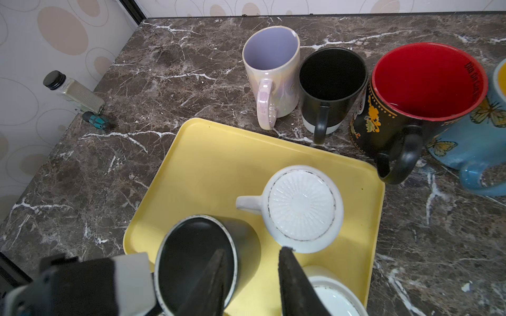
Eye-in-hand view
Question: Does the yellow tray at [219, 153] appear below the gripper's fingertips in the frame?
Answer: No.

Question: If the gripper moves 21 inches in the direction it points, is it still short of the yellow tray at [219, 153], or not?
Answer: No

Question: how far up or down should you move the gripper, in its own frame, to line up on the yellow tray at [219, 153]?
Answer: In the gripper's frame, the vertical correction needed to align with the yellow tray at [219, 153] is 2.5 inches down.

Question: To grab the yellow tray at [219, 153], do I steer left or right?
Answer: Measured against the claw, the yellow tray at [219, 153] lies left.

